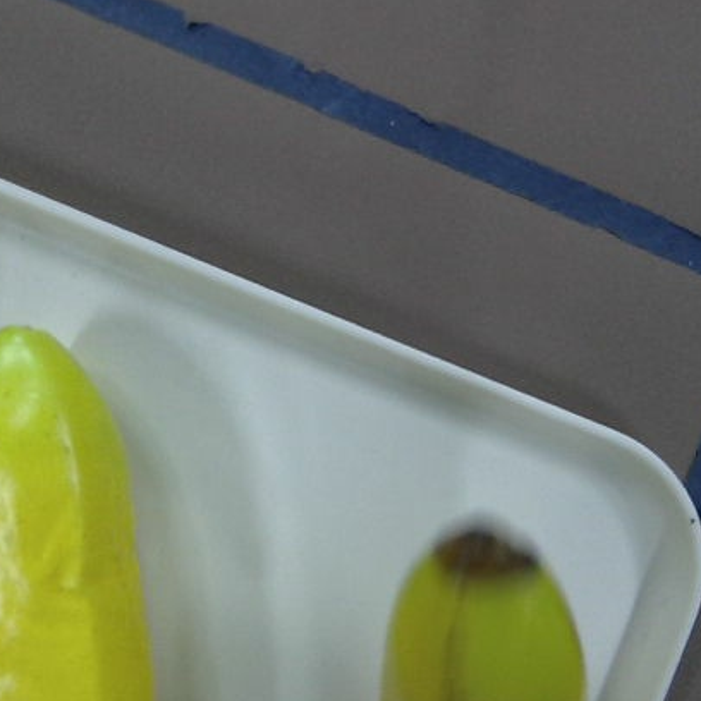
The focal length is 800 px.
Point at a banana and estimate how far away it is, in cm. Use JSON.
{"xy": [485, 669], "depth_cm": 14.6}
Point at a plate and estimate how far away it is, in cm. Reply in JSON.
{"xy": [304, 449], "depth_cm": 19.9}
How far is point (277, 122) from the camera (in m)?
0.202
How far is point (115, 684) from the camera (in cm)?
17.2
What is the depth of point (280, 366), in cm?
19.9
